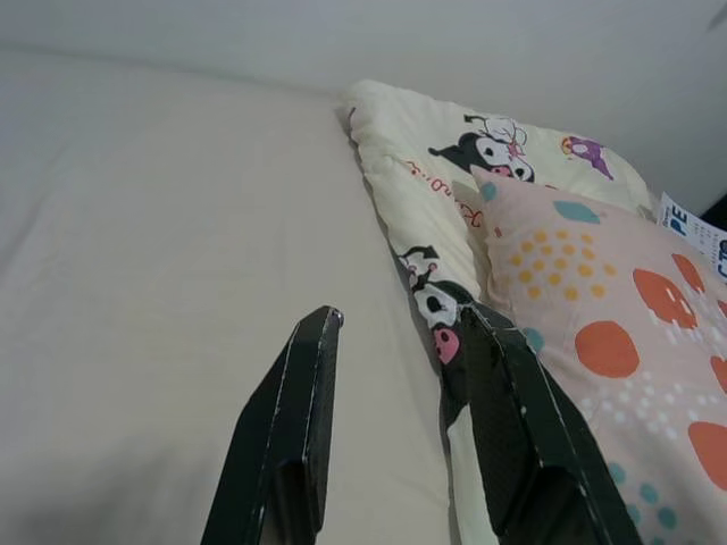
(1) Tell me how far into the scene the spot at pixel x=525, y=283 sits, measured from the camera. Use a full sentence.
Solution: The spot at pixel x=525, y=283 has a depth from the camera of 52.2 cm.
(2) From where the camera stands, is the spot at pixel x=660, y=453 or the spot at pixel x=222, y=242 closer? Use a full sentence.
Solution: Comparing the spot at pixel x=660, y=453 with the spot at pixel x=222, y=242, the nearer to the camera is the spot at pixel x=660, y=453.
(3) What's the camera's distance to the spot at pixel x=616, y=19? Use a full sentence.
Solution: The distance between the camera and the spot at pixel x=616, y=19 comes out to 90.2 cm.
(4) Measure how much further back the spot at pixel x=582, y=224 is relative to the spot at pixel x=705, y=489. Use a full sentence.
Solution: From the camera, the spot at pixel x=582, y=224 is more distant than the spot at pixel x=705, y=489 by 17.7 cm.
